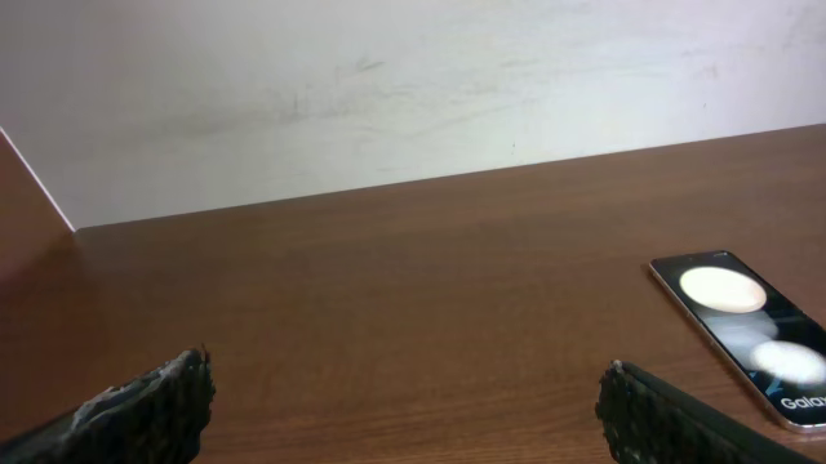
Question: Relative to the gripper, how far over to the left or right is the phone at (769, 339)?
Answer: Something like 24.4 cm right.

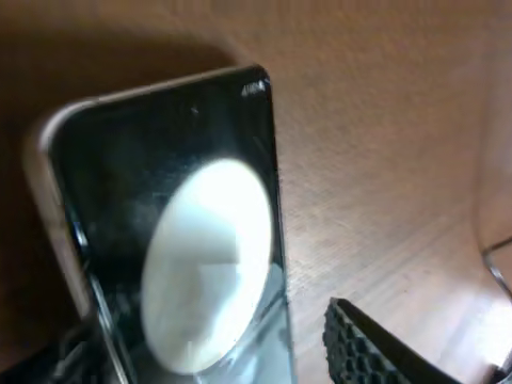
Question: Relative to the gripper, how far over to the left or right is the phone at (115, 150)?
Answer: Something like 2.2 cm left.

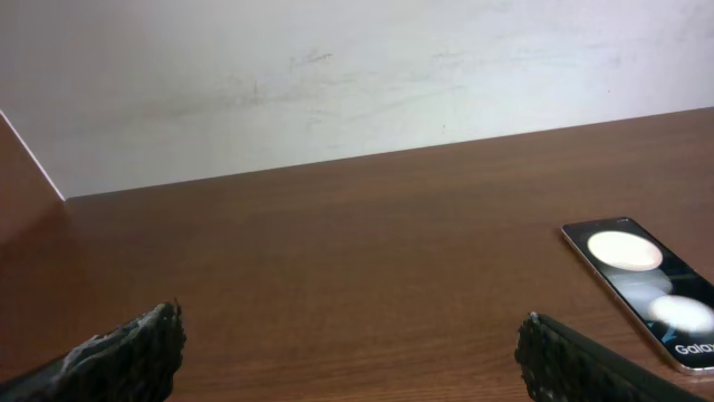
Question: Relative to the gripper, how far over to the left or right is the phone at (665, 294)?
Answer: Something like 24.4 cm right.

